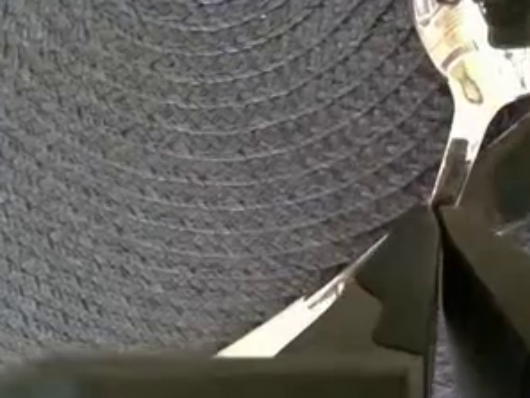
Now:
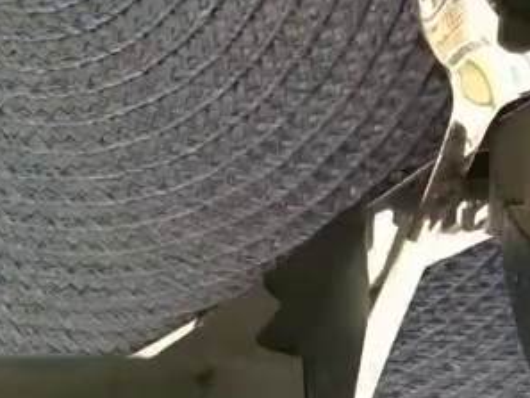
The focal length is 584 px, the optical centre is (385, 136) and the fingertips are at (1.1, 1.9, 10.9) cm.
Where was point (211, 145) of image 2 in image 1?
[342, 162]
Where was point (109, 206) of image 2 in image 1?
[238, 211]
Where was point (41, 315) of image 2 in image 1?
[157, 310]
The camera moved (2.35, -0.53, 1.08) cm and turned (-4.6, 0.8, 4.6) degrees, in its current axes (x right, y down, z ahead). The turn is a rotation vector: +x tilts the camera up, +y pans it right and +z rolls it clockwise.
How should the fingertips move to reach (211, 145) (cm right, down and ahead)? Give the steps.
Match in image 1: (342, 162)
Lens distortion: small
Corrected for the turn = (342, 162) rotated by (4.6, -0.8, -4.6) degrees = (334, 119)
Disparity in x = 334 − 211 = 123 px
Pixels from centre = 334 − 385 = -51 px
Depth = (focal length × move right − pixels from centre × move ahead) ÷ disparity = (584 × 2.35 − (-51) × 1.08) ÷ 123 = (1372.4 − (-55.08)) ÷ 123 = 1427.48 ÷ 123 = 11.6 cm
Right of the camera = (x − centre x) × depth ÷ focal length = (211 − 385) × 11.6 ÷ 584 = -3.5 cm
Down from the camera = (y − centre y) × depth ÷ focal length = (145 − 136) × 11.6 ÷ 584 = 0.2 cm
Offset = (right, down, depth) − fingertips = (-3.5, 0.2, 11.6) − (1.1, 1.9, 10.9) = (-4.6, -1.7, 0.7) cm
Is that point where the fingertips would close? maybe
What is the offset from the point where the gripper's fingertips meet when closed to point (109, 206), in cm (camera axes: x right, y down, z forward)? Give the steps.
Match in image 1: (238, 211)
Lens distortion: small
Corrected for the turn = (238, 211) rotated by (4.6, -0.8, -4.6) degrees = (235, 176)
Disparity in x = 235 − 109 = 126 px
Pixels from centre = 235 − 385 = -150 px
Depth = (focal length × move right − pixels from centre × move ahead) ÷ disparity = (584 × 2.35 − (-150) × 1.08) ÷ 126 = (1372.4 − (-162)) ÷ 126 = 1534.4 ÷ 126 = 12.2 cm
Right of the camera = (x − centre x) × depth ÷ focal length = (109 − 385) × 12.2 ÷ 584 = -5.8 cm
Down from the camera = (y − centre y) × depth ÷ focal length = (206 − 136) × 12.2 ÷ 584 = 1.5 cm
Offset = (right, down, depth) − fingertips = (-5.8, 1.5, 12.2) − (1.1, 1.9, 10.9) = (-6.9, -0.4, 1.3) cm
Is that point where the fingertips would close? no
